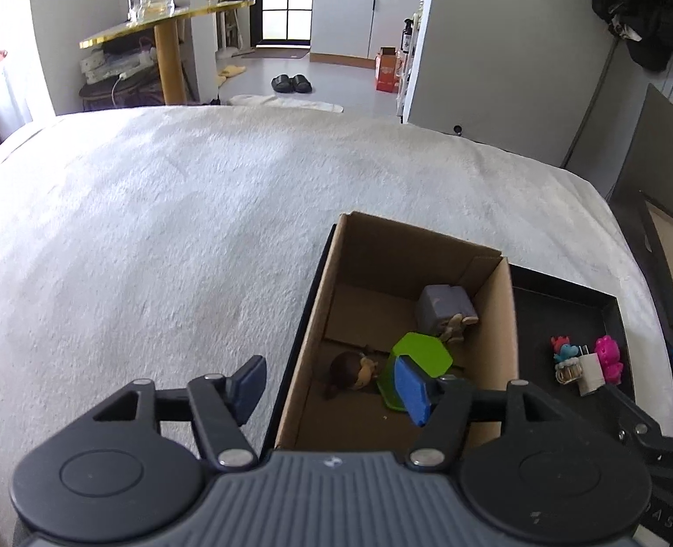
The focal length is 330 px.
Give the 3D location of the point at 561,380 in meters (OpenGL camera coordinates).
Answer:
(0.245, -0.113, -0.280)

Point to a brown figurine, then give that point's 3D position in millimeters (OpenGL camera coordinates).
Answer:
[352, 371], at (12, -75, -245)

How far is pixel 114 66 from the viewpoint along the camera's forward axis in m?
0.964

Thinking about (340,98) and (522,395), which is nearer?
(522,395)

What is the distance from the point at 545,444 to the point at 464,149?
635 millimetres

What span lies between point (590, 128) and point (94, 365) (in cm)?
193.7

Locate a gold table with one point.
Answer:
[169,48]

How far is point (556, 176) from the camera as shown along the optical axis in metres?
0.562

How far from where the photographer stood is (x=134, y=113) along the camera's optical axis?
24.89 inches

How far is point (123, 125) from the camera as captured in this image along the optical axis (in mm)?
593

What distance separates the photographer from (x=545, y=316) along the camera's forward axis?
0.338 metres

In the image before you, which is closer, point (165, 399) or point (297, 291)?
point (165, 399)

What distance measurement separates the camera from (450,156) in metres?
0.564

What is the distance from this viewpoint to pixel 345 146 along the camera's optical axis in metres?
0.550

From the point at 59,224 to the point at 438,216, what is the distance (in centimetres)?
59.4

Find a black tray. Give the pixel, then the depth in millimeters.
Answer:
(609, 307), 333 millimeters

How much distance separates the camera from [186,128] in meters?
0.572

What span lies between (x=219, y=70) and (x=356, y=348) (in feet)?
8.099

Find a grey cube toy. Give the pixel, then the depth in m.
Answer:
[442, 300], 0.279 m

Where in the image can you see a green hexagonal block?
(418, 353)

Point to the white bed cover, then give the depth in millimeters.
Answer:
(161, 232), 378 millimeters

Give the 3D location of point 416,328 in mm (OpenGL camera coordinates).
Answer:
(78, -52, -307)

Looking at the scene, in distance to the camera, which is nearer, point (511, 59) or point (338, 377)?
point (338, 377)
